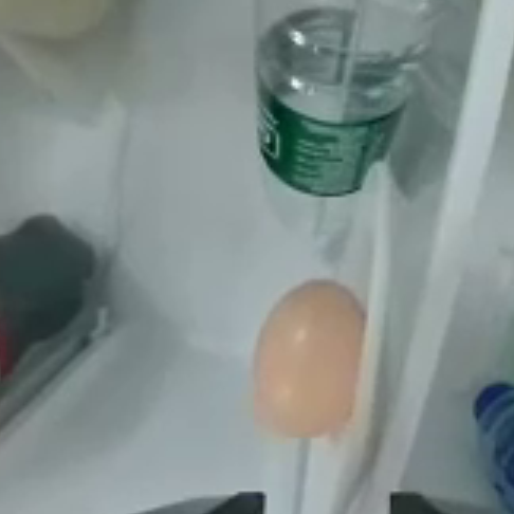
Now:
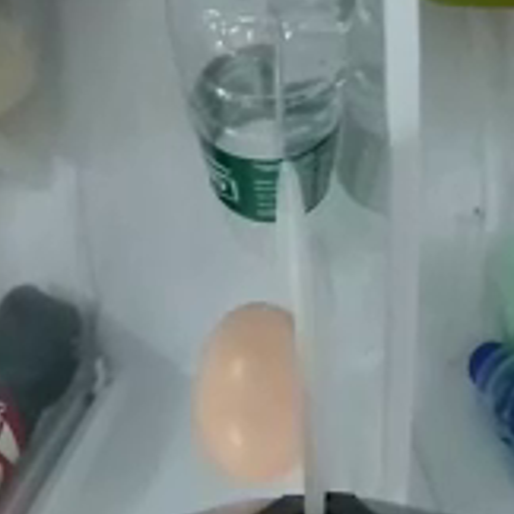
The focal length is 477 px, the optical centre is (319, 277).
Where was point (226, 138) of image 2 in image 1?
[288, 89]
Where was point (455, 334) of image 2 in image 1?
[468, 367]
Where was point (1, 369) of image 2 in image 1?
[1, 290]
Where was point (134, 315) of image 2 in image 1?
[150, 272]
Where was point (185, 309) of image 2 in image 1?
[202, 277]
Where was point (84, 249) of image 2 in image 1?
[115, 193]
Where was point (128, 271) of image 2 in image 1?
[154, 225]
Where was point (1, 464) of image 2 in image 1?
out of view
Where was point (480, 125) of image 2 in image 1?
out of view
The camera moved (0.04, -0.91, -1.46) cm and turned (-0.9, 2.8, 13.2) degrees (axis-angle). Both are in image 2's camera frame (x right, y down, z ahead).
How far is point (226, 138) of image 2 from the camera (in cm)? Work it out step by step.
In image 1: (288, 89)
Lens distortion: too large to triangulate
Depth by eye ≈ 17.6 cm
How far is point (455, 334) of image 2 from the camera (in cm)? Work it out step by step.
In image 1: (468, 367)
Lens distortion: small
With the camera's turn undone = (468, 367) rotated by (0.9, -2.8, -13.2) degrees = (458, 325)
Parallax in y = 325 − 334 = -9 px, too small to triangulate
Depth by eye ≈ 42.5 cm
